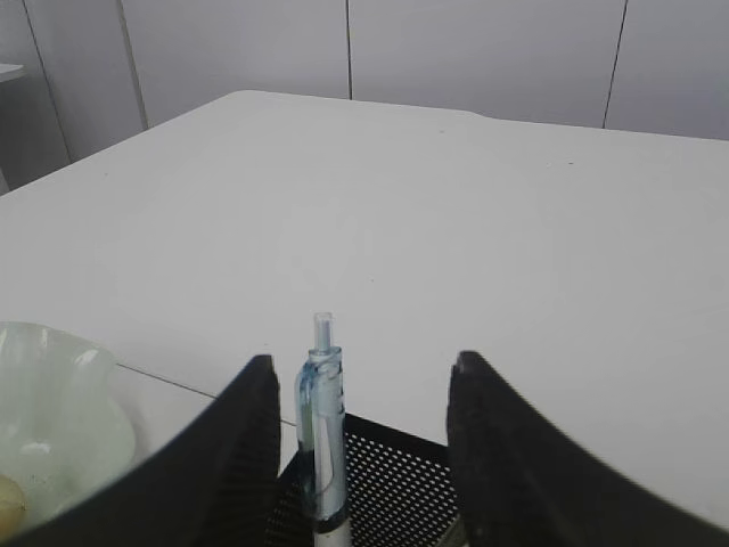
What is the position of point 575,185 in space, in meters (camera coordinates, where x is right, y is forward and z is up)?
(0.218, 0.585, 0.070)

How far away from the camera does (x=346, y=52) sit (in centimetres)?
91.5

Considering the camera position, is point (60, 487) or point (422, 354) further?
point (422, 354)

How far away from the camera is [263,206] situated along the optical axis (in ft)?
1.88

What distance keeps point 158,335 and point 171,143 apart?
1.401 feet

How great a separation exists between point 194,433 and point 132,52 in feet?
3.86

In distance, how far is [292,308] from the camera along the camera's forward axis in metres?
0.42

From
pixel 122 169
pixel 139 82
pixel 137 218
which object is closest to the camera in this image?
pixel 137 218

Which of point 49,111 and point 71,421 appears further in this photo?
point 49,111

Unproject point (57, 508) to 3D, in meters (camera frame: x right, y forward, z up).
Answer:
(-0.149, 0.272, -0.124)

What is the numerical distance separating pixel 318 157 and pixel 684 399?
47.6cm

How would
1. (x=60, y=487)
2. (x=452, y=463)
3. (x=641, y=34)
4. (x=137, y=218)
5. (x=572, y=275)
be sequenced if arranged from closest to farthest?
1. (x=452, y=463)
2. (x=60, y=487)
3. (x=572, y=275)
4. (x=137, y=218)
5. (x=641, y=34)

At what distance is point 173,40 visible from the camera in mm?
1033

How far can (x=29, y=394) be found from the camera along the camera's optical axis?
1.044ft

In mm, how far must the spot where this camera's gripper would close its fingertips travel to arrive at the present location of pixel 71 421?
247

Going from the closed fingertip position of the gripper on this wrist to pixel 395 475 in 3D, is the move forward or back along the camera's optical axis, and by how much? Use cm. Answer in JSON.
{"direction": "forward", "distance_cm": 6.4}

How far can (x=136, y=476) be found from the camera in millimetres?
75

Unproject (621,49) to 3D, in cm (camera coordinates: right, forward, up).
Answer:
(34.8, 77.0, 27.7)

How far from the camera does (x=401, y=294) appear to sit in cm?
43.2

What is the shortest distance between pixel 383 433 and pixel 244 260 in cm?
32.9

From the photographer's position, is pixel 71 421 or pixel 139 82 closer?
pixel 71 421

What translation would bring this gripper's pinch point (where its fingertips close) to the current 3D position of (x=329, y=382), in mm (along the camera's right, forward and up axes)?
(-10, 50, -14)

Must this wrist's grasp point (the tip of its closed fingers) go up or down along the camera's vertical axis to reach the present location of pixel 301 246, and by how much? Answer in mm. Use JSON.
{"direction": "up", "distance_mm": 30}

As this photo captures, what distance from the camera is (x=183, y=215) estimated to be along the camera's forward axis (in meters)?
0.56

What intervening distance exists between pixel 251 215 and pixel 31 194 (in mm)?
271

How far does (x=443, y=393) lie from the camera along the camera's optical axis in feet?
1.12

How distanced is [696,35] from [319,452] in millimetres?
789
